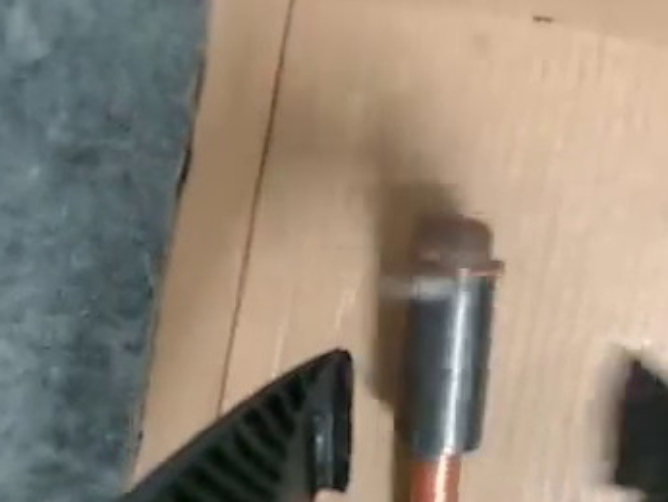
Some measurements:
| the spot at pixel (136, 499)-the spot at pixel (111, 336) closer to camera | spot at pixel (136, 499) |
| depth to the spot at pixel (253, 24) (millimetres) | 166 |
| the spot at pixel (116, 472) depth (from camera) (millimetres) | 198 |
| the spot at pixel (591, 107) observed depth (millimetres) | 182 |
